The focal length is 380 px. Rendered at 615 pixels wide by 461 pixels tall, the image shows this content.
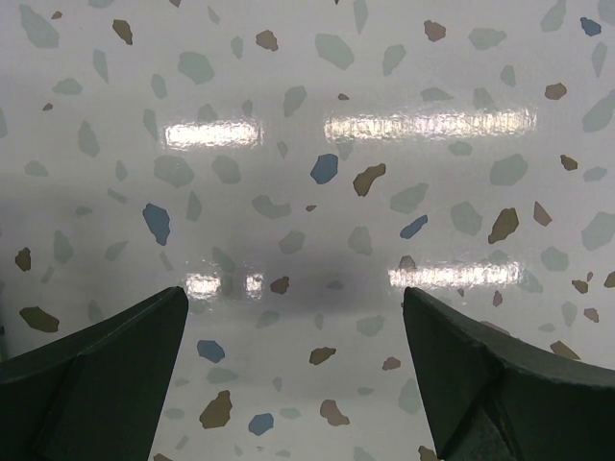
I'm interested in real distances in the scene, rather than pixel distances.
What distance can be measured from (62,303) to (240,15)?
0.172 meters

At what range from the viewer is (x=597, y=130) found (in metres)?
0.182

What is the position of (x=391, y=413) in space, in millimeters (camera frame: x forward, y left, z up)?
(207, -43, -100)

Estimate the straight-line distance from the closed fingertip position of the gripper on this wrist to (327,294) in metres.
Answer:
0.050

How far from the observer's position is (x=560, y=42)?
17.5 cm

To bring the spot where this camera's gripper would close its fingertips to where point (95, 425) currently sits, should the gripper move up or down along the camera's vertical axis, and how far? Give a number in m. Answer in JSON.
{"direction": "down", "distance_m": 0.020}

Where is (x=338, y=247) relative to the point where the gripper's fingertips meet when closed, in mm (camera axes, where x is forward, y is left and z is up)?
(43, -21, 17)

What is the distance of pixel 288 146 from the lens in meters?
0.183

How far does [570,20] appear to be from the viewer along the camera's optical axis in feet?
0.569

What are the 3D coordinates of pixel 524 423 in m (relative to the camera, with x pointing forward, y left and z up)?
(0.066, -0.037, -0.034)

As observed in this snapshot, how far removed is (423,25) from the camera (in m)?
0.174

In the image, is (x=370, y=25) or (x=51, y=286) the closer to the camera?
(x=370, y=25)

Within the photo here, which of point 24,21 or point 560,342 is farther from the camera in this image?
point 560,342

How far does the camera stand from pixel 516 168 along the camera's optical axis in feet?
0.607

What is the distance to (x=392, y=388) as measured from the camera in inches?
8.07

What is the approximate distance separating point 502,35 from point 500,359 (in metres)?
0.162

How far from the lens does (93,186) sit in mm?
186

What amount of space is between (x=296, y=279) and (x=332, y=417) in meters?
0.082

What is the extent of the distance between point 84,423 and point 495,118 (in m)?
0.197

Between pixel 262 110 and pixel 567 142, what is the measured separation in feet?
0.494

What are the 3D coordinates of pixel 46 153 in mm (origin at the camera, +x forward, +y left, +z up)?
(184, 132, 40)

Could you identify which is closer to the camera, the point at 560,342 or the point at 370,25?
the point at 370,25

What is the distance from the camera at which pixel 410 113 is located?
181 mm

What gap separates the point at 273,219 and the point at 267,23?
0.303ft

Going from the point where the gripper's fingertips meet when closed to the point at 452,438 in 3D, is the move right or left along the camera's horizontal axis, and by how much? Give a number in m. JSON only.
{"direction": "right", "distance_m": 0.045}
